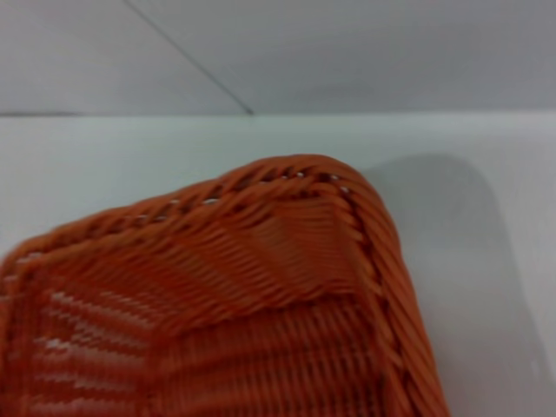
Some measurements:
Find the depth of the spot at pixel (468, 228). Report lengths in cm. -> 27.4 cm
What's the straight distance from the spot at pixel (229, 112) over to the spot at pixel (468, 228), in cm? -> 17.3 cm
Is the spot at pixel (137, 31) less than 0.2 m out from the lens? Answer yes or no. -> no
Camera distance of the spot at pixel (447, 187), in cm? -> 28.5 cm
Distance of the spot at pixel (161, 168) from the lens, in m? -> 0.372 m
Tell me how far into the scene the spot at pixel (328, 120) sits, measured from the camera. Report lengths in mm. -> 329 mm
